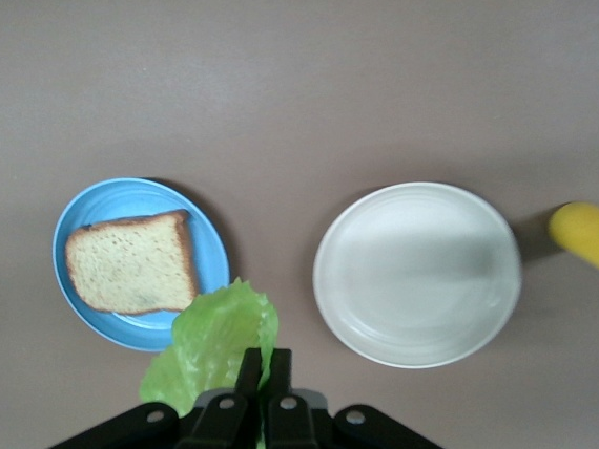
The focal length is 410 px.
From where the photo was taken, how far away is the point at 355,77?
38.5 cm

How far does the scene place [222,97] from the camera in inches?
15.90

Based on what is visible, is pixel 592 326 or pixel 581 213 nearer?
pixel 581 213

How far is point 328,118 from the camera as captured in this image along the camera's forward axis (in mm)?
398

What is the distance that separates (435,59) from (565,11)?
11.3cm

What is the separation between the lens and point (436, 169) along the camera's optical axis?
399 mm

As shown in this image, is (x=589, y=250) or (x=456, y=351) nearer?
(x=589, y=250)

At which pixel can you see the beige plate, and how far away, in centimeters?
(416,274), 42.3 centimeters

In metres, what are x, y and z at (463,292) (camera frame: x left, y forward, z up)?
(-0.171, 0.421, -0.070)

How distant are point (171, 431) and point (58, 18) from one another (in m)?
0.446

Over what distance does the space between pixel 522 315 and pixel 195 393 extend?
1.297ft

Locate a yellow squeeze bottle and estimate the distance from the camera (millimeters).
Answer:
(595, 240), 330 millimeters

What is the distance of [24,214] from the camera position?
46.0 cm

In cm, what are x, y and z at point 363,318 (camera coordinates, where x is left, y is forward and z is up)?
(-6.8, 43.7, -10.1)

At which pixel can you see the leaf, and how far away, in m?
(211,345), 0.149 m

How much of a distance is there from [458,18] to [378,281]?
26.1 centimetres

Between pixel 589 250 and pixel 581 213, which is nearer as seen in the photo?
pixel 589 250

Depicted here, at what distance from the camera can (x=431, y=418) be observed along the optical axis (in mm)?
472

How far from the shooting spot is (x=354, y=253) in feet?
1.381

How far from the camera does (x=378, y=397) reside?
18.58 inches
